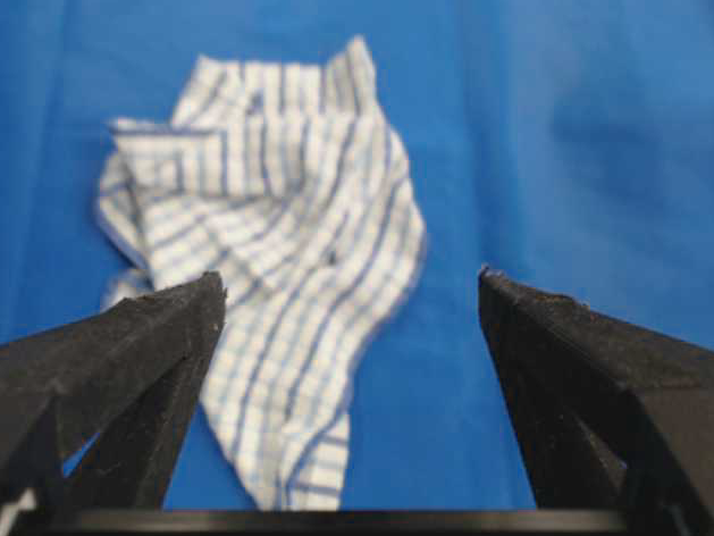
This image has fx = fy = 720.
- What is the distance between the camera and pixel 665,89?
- ~495 mm.
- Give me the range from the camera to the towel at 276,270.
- ~434 mm.
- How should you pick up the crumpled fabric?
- Pinch a raised fold gently, then lift slowly.
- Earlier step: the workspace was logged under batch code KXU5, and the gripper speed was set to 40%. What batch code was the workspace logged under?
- KXU5.
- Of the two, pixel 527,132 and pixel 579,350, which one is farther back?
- Pixel 527,132.
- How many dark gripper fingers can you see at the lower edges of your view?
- Two.
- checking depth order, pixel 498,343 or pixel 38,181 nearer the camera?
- Pixel 498,343.
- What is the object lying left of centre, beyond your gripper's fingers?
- It is a crumpled white cloth with blue stripes.
